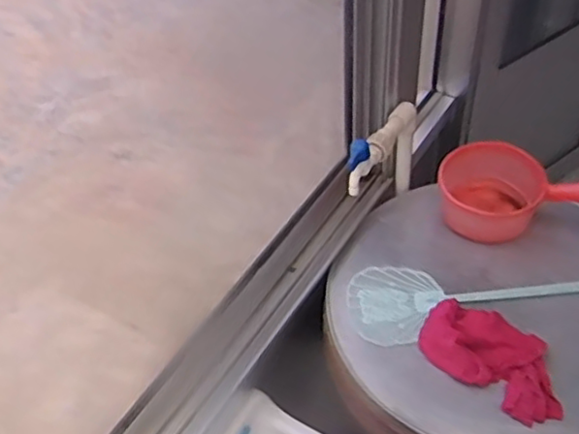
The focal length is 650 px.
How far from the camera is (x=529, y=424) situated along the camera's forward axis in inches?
33.77

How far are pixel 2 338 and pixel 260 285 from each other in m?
1.083

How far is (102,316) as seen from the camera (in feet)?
5.880

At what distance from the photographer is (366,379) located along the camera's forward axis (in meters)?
0.914

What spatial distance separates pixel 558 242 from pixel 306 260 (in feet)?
1.376

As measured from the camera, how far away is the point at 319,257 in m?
1.081

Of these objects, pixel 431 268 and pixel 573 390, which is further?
pixel 431 268

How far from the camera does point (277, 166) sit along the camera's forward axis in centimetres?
230.0

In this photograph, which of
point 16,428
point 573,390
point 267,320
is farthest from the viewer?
point 16,428

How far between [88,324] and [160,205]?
455 mm

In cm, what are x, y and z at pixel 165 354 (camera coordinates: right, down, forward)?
(-32.2, 35.6, 168.5)

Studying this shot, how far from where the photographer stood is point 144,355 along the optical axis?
66.20 inches

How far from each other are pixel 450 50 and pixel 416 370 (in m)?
0.885

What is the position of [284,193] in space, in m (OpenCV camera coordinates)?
(-0.016, -0.080, 2.190)

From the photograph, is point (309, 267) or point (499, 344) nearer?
point (499, 344)

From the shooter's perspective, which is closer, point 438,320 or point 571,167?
point 438,320

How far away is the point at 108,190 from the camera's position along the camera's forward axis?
2.189 metres

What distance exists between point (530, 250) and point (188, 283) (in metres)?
1.042

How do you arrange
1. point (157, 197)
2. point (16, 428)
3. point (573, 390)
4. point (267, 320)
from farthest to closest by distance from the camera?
point (157, 197)
point (16, 428)
point (267, 320)
point (573, 390)

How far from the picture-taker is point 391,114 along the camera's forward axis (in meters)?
1.084

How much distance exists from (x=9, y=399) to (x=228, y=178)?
96.9 centimetres

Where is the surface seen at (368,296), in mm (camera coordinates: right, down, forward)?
(123, 126, 1018)

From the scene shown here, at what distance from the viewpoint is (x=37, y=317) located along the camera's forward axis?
180.6cm
